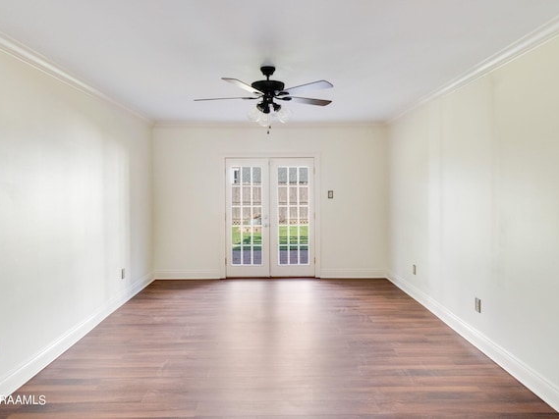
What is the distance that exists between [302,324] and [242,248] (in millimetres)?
2152

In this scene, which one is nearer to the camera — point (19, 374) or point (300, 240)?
point (19, 374)

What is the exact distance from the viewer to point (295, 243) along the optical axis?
5.35 metres

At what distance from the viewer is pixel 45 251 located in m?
2.61

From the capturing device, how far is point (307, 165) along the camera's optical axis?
207 inches

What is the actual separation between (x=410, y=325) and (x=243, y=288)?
231cm

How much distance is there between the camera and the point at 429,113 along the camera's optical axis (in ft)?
12.6

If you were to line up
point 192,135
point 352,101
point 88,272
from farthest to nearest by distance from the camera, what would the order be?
point 192,135 → point 352,101 → point 88,272

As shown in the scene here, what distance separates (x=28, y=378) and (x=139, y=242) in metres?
2.31

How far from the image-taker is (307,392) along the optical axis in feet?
7.36

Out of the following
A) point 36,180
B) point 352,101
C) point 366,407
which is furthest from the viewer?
point 352,101

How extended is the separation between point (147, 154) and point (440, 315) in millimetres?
4481

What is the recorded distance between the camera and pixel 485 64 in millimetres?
2723

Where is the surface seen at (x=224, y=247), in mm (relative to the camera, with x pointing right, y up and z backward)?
(-895, -620, -5198)

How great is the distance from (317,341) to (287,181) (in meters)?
2.87

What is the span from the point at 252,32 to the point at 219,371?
98.5 inches

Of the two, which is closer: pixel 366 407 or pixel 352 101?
pixel 366 407

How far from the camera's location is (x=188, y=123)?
196 inches

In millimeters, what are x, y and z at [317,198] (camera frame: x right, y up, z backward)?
(618, 176, -5248)

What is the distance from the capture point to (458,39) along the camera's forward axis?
2.33 m

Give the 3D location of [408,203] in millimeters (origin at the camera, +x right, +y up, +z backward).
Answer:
(1769, 82, -4475)

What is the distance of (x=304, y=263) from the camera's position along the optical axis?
211 inches

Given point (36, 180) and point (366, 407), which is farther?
point (36, 180)
